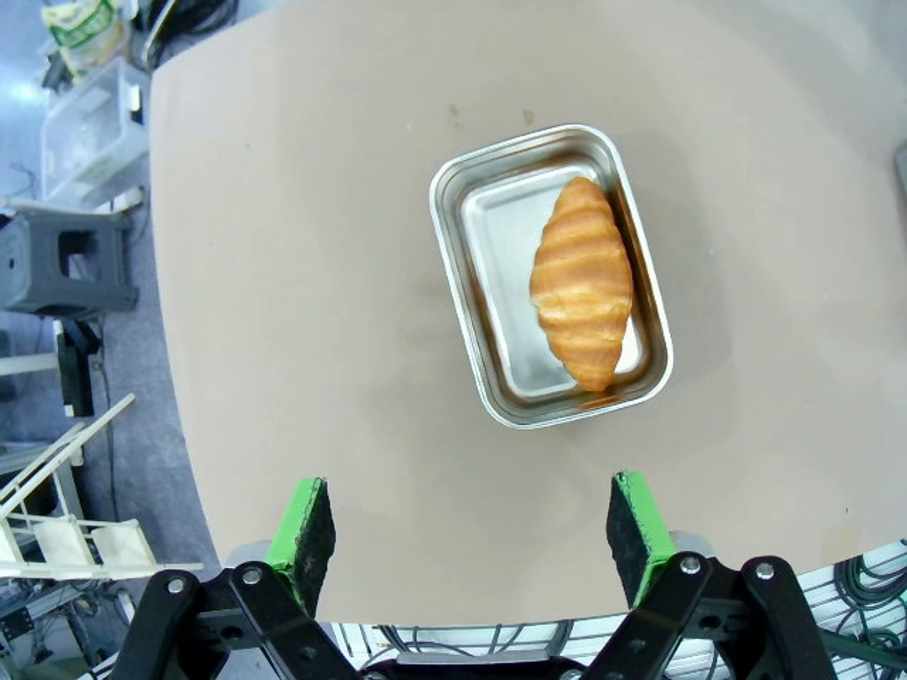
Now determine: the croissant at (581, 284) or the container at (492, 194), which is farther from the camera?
the container
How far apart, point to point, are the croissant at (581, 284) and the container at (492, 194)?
10.3 centimeters
